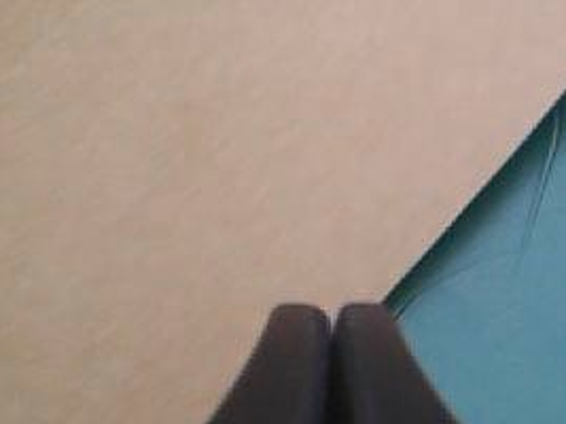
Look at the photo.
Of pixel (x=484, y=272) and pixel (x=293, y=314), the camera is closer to pixel (x=293, y=314).
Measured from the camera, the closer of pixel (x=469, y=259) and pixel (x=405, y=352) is pixel (x=405, y=352).
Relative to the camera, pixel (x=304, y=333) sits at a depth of 11 centimeters.
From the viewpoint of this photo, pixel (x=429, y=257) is 23 centimeters away.
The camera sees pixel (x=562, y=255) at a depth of 23 centimeters.
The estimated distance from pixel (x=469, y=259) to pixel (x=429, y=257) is 1 centimeter.
